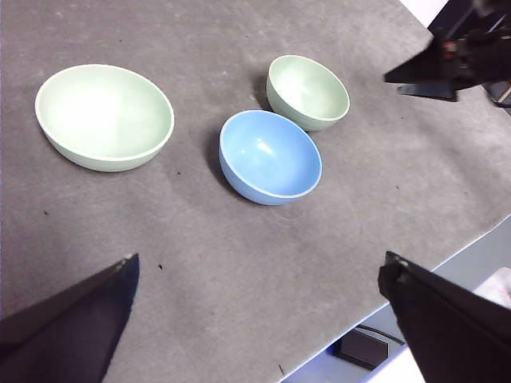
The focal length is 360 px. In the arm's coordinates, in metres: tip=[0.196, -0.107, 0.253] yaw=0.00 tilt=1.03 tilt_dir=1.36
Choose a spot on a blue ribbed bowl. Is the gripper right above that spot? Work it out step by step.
Blue ribbed bowl: pixel (270, 155)
Spot straight below the gripper: (168, 382)
Error right in the picture ≈ 0.095 m
Error up in the picture ≈ 0.284 m
Picture right, in the arm's axes = (cos(yaw), sin(yaw)) = (cos(0.00), sin(0.00)) = (1.000, 0.000)
Picture up, in the arm's axes = (-sin(yaw), cos(yaw)) = (0.000, 1.000)
Move = error right * picture right + error up * picture up = 0.095 * (1.000, 0.000) + 0.284 * (0.000, 1.000) = (0.095, 0.284) m
Target = tip + move = (0.196, -0.107) + (0.095, 0.284) = (0.291, 0.177) m
Length of the move = sqrt(0.095^2 + 0.284^2) = 0.299 m
Lined up (within 0.02 m)? 0.299 >= 0.02, so no
